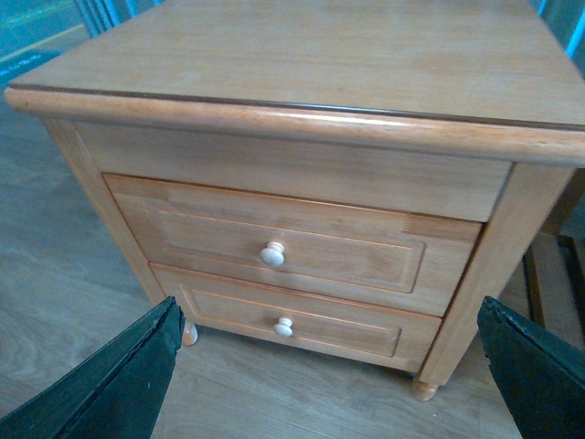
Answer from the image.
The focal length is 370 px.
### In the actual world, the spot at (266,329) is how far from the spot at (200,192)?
0.254 m.

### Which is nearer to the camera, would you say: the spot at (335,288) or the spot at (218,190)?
The spot at (218,190).

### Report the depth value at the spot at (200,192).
0.356 m.

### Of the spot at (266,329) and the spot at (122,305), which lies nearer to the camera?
The spot at (266,329).

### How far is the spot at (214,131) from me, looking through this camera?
0.288 m.

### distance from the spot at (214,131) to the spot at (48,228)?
0.850 m.

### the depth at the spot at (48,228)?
0.920 m.

